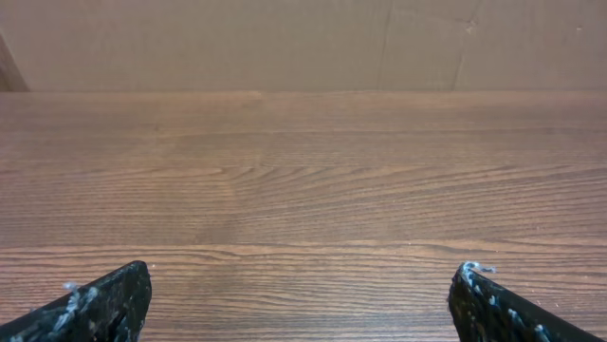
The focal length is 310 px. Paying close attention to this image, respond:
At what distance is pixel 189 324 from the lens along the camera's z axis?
0.22 metres

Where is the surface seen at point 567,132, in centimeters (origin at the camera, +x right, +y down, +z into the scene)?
(39.9, -6.0, 46.3)

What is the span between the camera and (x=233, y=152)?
1.353 ft

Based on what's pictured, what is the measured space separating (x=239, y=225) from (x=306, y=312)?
11.1 cm

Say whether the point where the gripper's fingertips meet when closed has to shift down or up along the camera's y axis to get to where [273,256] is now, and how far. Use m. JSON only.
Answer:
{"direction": "down", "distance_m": 0.041}

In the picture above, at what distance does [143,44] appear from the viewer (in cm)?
53.9

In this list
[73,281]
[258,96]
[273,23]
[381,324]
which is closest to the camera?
[381,324]

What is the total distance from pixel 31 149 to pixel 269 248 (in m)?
0.38

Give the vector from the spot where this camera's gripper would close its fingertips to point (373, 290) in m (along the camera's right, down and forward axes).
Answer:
(0.056, 0.062, 0.153)

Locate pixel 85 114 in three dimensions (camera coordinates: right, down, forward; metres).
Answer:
(-0.362, -0.095, 0.503)

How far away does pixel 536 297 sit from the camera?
0.798 feet

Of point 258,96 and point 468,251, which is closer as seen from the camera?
point 468,251

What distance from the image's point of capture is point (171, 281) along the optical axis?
253 mm

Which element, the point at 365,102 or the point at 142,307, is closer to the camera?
the point at 142,307

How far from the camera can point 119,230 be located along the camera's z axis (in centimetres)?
29.8

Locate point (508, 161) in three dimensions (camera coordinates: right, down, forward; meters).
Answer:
(0.267, -0.015, 0.401)

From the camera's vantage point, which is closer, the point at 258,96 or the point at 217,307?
the point at 217,307

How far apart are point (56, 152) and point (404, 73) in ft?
1.88

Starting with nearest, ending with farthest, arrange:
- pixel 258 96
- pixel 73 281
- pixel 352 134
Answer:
1. pixel 73 281
2. pixel 352 134
3. pixel 258 96

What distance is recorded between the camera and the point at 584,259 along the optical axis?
10.77 inches

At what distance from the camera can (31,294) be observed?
24.3cm

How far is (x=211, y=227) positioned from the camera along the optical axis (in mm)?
303

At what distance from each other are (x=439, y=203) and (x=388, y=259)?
10.3cm

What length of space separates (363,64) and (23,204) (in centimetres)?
53.1

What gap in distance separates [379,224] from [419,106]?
0.31 meters

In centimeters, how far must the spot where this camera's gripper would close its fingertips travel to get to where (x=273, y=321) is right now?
15.4

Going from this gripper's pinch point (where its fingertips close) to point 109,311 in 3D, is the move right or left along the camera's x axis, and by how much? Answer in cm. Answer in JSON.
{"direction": "left", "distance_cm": 4.8}
